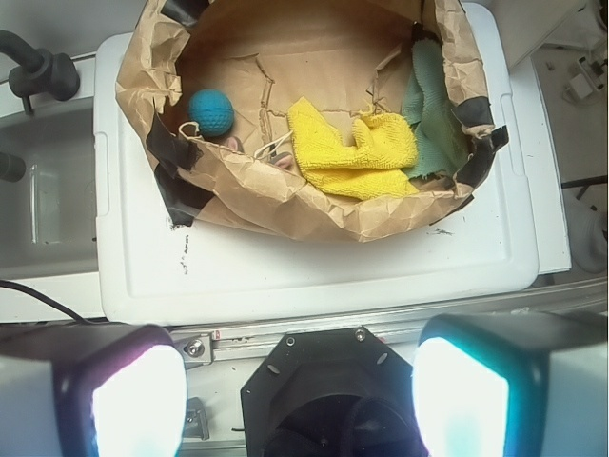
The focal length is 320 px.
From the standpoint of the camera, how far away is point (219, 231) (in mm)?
272

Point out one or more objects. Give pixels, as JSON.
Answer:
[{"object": "white lid", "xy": [314, 275]}, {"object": "gray animal", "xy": [234, 144]}]

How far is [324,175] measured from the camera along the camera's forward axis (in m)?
0.256
